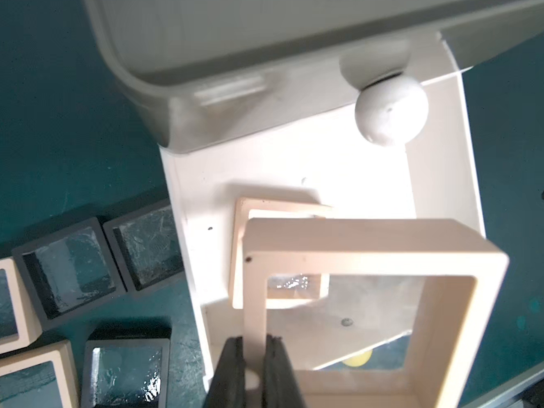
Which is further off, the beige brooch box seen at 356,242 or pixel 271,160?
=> pixel 271,160
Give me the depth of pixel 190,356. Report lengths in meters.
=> approx. 0.26 m
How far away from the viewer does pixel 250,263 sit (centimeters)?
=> approx. 7 cm
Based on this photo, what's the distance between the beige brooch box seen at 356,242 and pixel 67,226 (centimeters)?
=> approx. 26 cm
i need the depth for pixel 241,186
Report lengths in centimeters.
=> approx. 19 cm
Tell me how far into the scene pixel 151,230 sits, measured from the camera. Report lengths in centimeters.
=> approx. 25 cm
